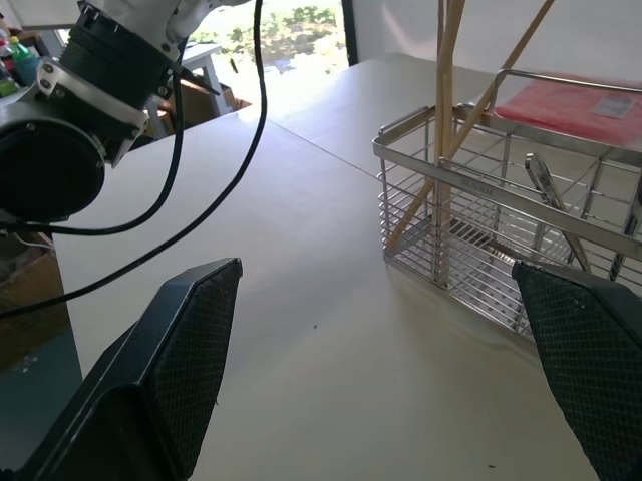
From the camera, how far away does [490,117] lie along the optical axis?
30.4cm

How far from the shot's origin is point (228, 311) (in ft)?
0.299

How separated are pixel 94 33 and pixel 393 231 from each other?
27.3 centimetres

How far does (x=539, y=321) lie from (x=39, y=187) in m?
0.252

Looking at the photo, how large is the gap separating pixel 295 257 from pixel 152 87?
22.8 centimetres

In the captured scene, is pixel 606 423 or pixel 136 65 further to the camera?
pixel 136 65

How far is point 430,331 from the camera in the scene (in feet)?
1.079

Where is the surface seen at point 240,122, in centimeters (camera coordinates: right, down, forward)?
(-14.1, -22.3, 74.4)

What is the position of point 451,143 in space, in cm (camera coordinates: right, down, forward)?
(11.2, -8.0, 32.3)

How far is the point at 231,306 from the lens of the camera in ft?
0.307

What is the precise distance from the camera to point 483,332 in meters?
0.318

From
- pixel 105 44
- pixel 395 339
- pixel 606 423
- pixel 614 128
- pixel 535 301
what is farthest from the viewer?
pixel 614 128

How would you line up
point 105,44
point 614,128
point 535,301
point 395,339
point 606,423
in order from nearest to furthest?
1. point 606,423
2. point 535,301
3. point 105,44
4. point 395,339
5. point 614,128

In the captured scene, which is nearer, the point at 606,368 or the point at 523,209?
the point at 606,368

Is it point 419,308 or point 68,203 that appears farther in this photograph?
point 419,308

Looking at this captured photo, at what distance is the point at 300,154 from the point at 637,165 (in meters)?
0.441

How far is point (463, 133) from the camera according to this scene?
312 millimetres

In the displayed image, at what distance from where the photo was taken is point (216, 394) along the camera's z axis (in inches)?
3.12

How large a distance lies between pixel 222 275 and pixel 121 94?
0.672 feet

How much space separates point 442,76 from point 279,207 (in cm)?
25.9

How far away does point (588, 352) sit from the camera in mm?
72

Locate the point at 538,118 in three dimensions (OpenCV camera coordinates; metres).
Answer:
(0.299, -0.164, 0.524)

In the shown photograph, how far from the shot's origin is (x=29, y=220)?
0.229m
